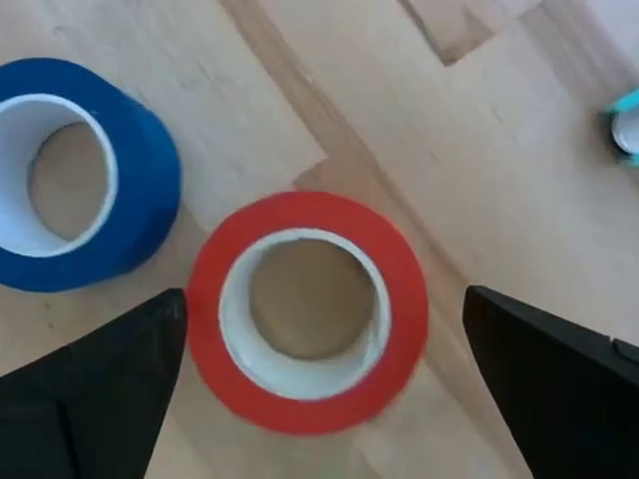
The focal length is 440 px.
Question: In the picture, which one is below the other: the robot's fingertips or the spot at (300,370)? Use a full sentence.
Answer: In the picture, the spot at (300,370) is below the robot's fingertips.

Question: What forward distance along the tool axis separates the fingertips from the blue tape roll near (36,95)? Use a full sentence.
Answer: The gripper's remaining advance to be level with the blue tape roll near (36,95) is 2.0 cm.

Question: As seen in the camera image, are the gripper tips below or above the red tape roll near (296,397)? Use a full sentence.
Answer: In the camera image, the gripper tips are above the red tape roll near (296,397).

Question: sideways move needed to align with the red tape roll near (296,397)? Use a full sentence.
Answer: To line the gripper up with the red tape roll near (296,397), it needs to move 1.0 cm to the left.

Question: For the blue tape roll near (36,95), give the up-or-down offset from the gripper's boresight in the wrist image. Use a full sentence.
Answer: On the wrist cam picture, the blue tape roll near (36,95) is away from where the fingers aim, vertically, by 5.1 cm up.

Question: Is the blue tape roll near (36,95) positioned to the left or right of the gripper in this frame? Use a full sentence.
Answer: To bring the tool in line with the blue tape roll near (36,95), nudge it left.

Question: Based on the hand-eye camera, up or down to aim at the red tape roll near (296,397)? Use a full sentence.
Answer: For pointing at the red tape roll near (296,397), the required shift in the wrist image is down.

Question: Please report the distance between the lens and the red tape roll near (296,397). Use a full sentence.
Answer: The red tape roll near (296,397) lies at roughly 11.3 cm from the camera.

